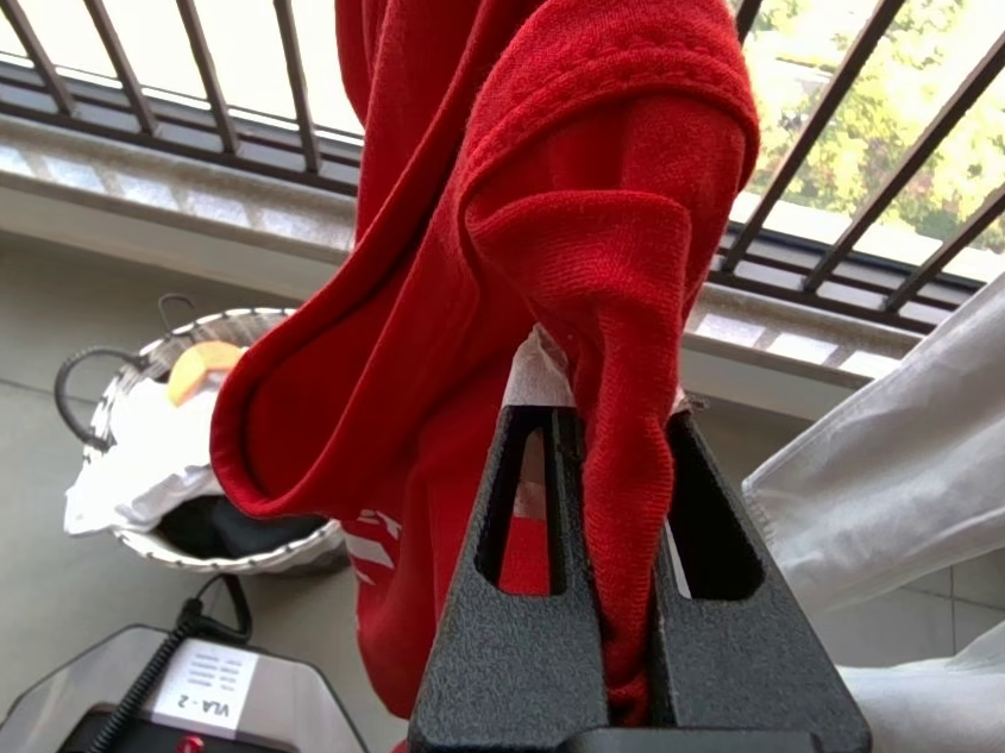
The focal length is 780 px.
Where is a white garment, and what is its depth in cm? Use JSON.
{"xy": [152, 472], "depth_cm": 95.0}
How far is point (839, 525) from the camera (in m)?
0.684
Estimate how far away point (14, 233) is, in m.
1.401
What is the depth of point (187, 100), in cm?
111.8
